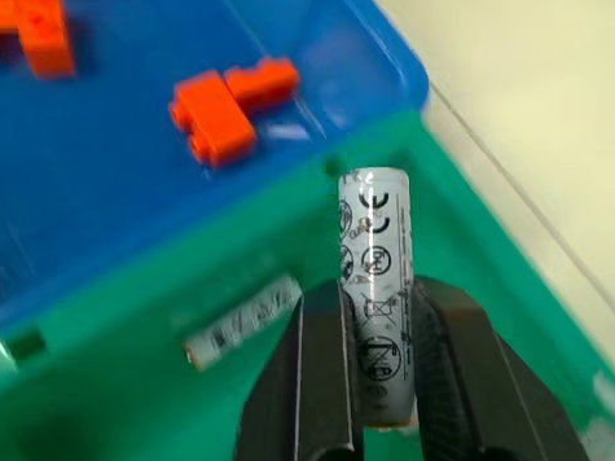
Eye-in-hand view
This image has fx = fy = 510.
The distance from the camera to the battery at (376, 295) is 0.089 metres.
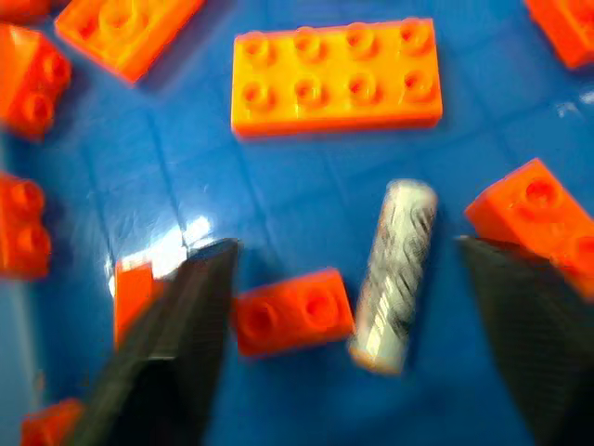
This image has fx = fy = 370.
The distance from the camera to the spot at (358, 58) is 0.112 metres.
